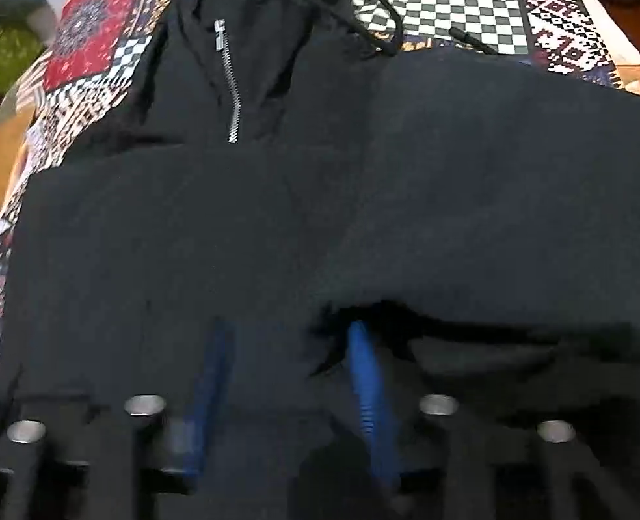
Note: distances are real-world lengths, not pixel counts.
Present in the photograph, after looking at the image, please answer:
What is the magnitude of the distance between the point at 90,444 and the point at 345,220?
0.19 m

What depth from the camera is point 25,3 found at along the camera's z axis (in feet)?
3.26

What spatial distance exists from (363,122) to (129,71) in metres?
0.32

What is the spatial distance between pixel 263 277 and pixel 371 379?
0.497 feet

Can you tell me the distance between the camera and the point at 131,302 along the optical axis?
9.90 inches

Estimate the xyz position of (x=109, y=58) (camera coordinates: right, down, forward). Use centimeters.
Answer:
(-26.4, -25.3, 41.1)

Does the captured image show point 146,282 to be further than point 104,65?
No

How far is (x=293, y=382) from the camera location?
0.649 feet

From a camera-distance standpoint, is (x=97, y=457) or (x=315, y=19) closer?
(x=97, y=457)

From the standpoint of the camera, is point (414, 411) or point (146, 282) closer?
point (414, 411)

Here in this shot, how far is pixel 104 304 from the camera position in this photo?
0.842 ft

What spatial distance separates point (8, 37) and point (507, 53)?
1.74 m

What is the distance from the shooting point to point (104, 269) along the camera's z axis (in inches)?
10.55

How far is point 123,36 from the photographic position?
41.8 cm

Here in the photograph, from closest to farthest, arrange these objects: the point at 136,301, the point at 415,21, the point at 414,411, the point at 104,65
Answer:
the point at 414,411 < the point at 136,301 < the point at 415,21 < the point at 104,65

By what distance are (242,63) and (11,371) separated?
0.32 m

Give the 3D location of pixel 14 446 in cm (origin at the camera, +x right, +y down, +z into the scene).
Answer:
(-5.5, 3.6, 5.2)

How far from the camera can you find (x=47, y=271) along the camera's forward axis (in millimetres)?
284

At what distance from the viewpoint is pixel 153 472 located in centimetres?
6.1

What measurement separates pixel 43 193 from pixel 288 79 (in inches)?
10.09

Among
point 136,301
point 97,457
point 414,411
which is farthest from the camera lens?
point 136,301

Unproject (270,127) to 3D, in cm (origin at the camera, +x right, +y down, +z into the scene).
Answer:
(-3.3, -9.1, 26.4)

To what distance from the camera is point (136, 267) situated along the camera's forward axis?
0.26 metres
